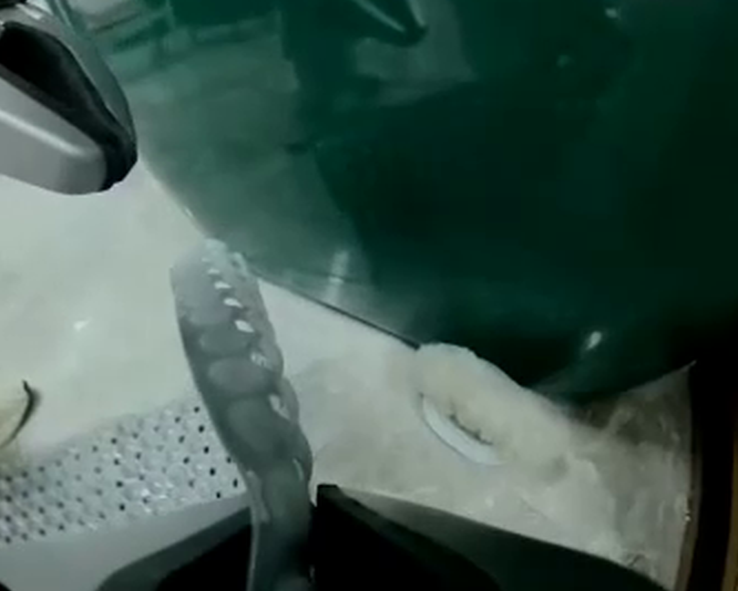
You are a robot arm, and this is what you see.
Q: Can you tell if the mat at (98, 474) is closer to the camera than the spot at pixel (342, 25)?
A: No.
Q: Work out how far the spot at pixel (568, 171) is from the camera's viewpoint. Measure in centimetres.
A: About 20.8 cm from the camera.
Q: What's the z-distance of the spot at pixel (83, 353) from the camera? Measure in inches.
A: Looks like 15.2 in.
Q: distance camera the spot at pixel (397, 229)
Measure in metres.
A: 0.319 m.
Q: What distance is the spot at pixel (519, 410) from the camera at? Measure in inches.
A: Estimated at 11.9 in.
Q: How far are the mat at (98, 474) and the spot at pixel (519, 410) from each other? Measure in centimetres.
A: About 45.7 cm, straight-line.
